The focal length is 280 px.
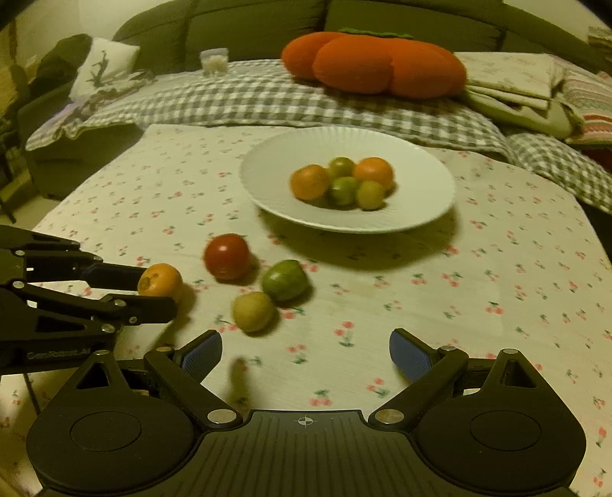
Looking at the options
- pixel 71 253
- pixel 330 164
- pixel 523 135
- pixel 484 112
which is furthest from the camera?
pixel 484 112

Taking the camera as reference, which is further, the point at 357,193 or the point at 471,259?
the point at 357,193

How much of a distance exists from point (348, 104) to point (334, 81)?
45 mm

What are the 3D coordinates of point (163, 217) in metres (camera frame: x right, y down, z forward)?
(-0.155, -0.050, 0.278)

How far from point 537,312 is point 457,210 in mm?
142

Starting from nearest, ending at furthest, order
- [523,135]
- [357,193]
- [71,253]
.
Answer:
1. [71,253]
2. [357,193]
3. [523,135]

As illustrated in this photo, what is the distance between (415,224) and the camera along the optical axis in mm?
193

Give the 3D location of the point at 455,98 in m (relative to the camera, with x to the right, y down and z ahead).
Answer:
(0.319, -0.358, 0.477)

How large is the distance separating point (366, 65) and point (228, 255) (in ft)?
1.188

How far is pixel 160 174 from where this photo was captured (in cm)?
34.6

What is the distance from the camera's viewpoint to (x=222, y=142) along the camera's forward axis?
0.413m

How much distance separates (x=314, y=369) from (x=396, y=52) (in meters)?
0.457

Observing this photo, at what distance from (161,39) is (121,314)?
1300mm

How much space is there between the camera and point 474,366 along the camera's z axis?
0.080 meters

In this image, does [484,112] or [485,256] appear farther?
[484,112]

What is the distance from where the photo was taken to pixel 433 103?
41.3 centimetres

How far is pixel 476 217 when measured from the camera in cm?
26.8

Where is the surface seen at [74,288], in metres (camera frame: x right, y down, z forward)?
(-0.226, 0.023, 0.209)

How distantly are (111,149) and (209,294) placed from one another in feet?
2.208

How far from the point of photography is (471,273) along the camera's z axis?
0.698 ft

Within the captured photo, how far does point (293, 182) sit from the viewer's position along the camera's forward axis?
251 millimetres

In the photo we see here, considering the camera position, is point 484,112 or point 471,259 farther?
point 484,112

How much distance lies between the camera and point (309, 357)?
0.170 metres
